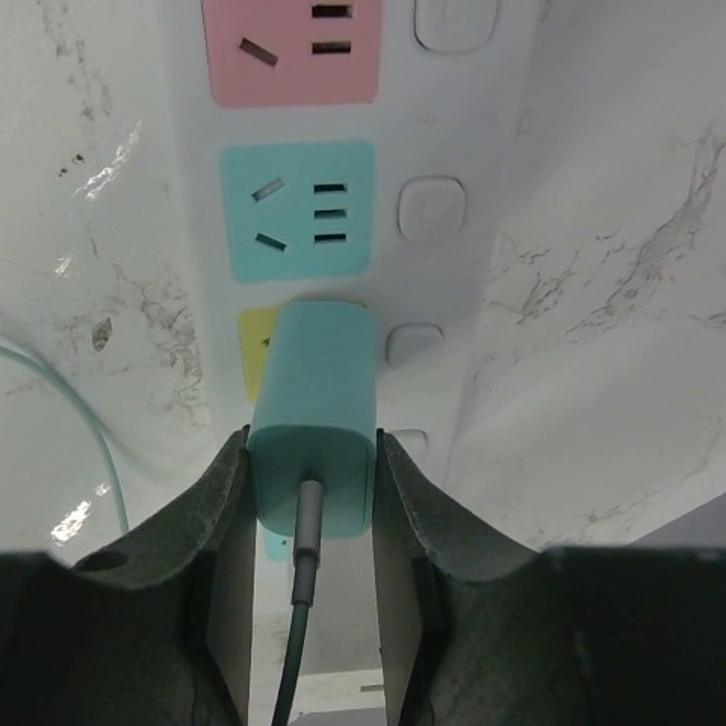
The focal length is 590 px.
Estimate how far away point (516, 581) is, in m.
0.033
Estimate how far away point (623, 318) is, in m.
0.207
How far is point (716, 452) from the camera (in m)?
0.265
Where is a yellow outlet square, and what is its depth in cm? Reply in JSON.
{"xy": [251, 336], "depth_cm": 19.2}
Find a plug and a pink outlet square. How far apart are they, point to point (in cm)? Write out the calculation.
Plug: pixel (315, 378), depth ≈ 14.3 cm
Pink outlet square: pixel (292, 50), depth ≈ 13.9 cm
Gap in the image plane ≈ 7.8 cm
Depth gap = 14.3 − 13.9 = 0.4 cm
Total distance = √(gap in the image plane² + depth gap²) = √(7.8² + 0.4²) = 7.8 cm
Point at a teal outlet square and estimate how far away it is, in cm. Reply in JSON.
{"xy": [295, 212], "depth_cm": 16.7}
